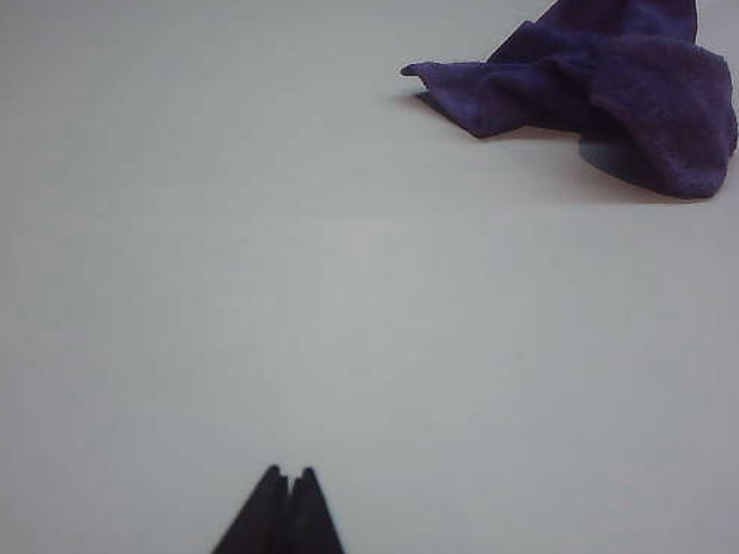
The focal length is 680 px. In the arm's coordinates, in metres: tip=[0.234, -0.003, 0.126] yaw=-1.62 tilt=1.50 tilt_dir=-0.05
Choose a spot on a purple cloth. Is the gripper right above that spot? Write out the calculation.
Purple cloth: pixel (610, 79)
Where the gripper would land: below the picture
Gap right in the picture ≈ 0.133 m
Gap up in the picture ≈ 0.280 m
Picture right, in the arm's axes = (cos(yaw), sin(yaw)) = (cos(-1.62), sin(-1.62)) = (-0.049, -0.999)
Picture up, in the arm's axes = (-sin(yaw), cos(yaw)) = (0.999, -0.049)
Move = gap right × picture right + gap up × picture up = 0.133 × (-0.049, -0.999) + 0.280 × (0.999, -0.049) = (0.273, -0.147) m
New position = tip + move = (0.234, -0.003) + (0.273, -0.147) = (0.507, -0.150) m
Length of the move = √(0.273² + (-0.147)²) = 0.310 m
Lined up (within 0.02 m)? 0.310 ≥ 0.02, so no
